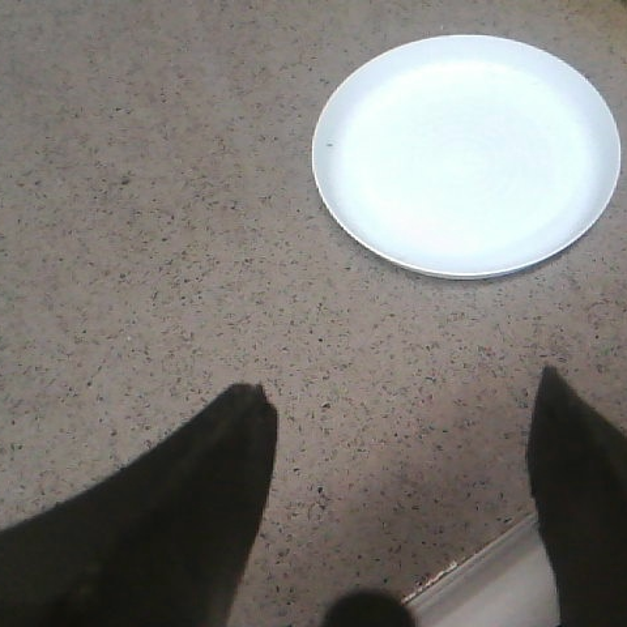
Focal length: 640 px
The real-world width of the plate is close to 18 cm.
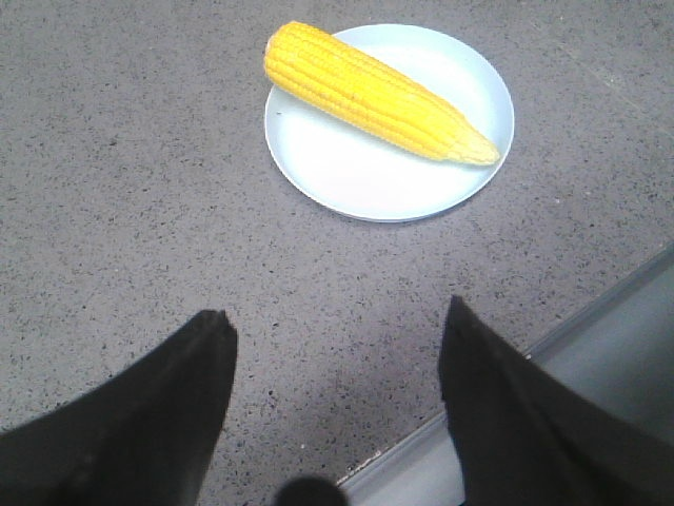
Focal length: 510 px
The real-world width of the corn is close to 5 cm.
